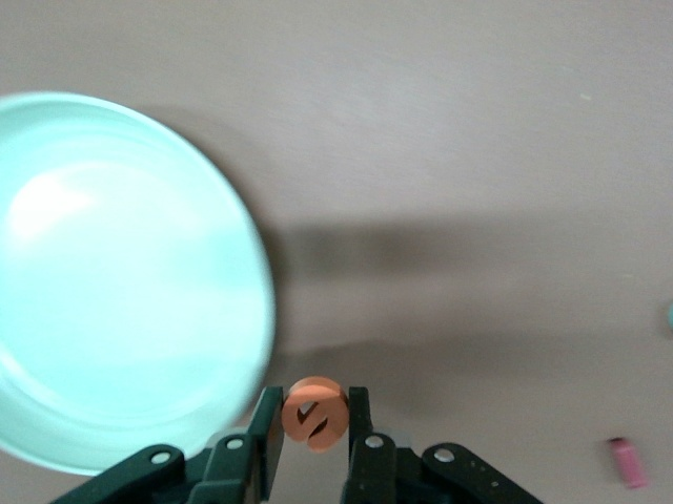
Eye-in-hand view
[INFO] more distant: the spot at pixel 357,433 or the spot at pixel 99,275: The spot at pixel 99,275.
[INFO] camera range to the spot at pixel 75,444: 226 mm.
[INFO] the spot at pixel 380,184 distance from viewpoint: 207 mm.
[INFO] the spot at pixel 536,421 camera distance: 223 mm.
[INFO] the spot at pixel 64,225 depth (from camera): 217 mm.
[INFO] the spot at pixel 298,143 range from camera: 206 mm.
